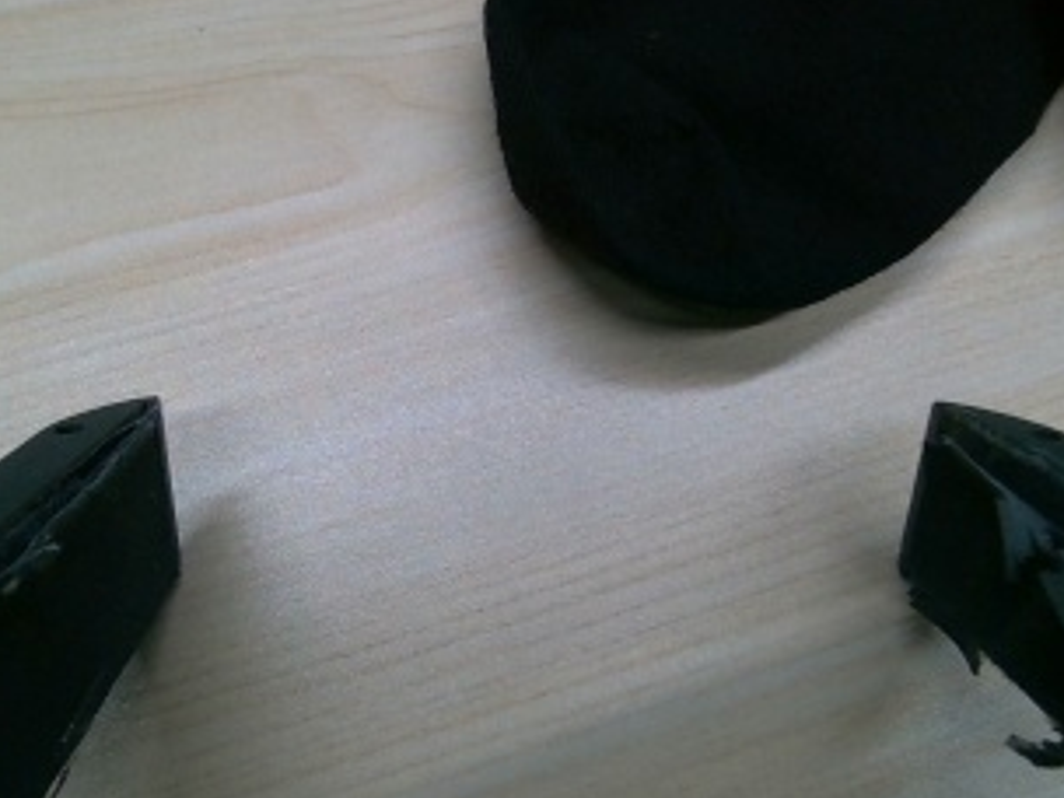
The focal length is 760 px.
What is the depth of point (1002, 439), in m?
0.074
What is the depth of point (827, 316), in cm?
11.3
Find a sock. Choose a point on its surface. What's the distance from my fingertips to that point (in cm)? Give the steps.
Where the fingertips would meet: pixel (537, 442), depth ≈ 11.4 cm
Sock: pixel (757, 120), depth ≈ 12.5 cm
Ahead = object depth - fingertip depth = 12.5 - 11.4 = 1.1 cm
Right of the fingertips ≈ 3.7 cm
Down from the fingertips ≈ -5.2 cm
Distance = sqrt(ahead^2 + right^2 + down^2) = sqrt(1.1^2 + 3.7^2 + (-5.2)^2) = 6.5 cm
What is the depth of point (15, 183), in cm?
12.6
